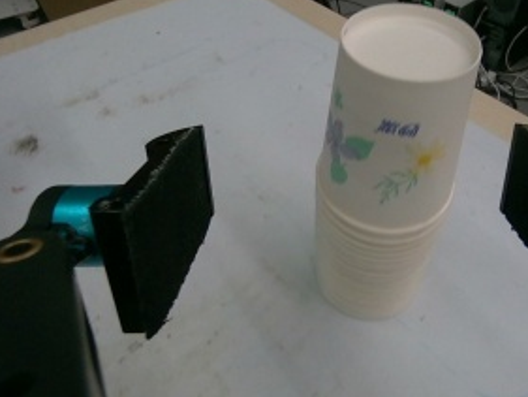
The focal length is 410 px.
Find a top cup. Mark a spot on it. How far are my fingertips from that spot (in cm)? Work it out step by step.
Where the fingertips would meet: pixel (357, 196), depth ≈ 11.2 cm
Top cup: pixel (408, 47), depth ≈ 15.4 cm
Ahead = object depth - fingertip depth = 15.4 - 11.2 = 4.2 cm
Right of the fingertips ≈ 2.3 cm
Down from the fingertips ≈ -5.3 cm
Straight-line distance = √(ahead² + right² + down²) = √(4.2² + 2.3² + (-5.3)²) = 7.1 cm
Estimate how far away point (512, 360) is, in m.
0.254
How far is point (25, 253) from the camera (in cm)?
6.4
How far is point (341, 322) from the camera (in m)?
0.269
